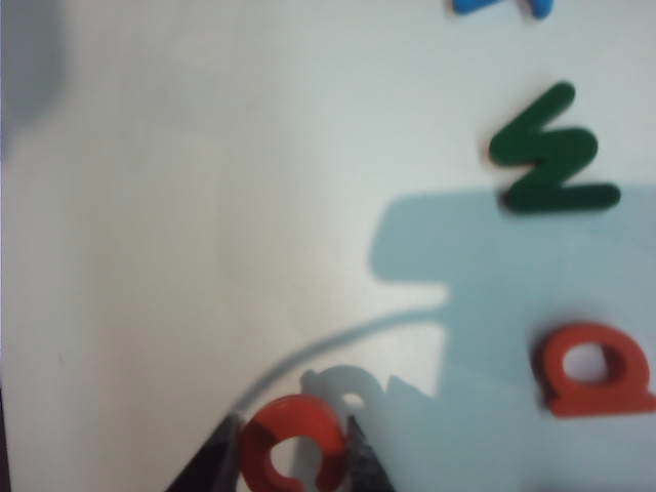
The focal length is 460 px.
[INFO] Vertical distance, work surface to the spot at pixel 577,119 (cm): 0.0
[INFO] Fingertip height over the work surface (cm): 3.7
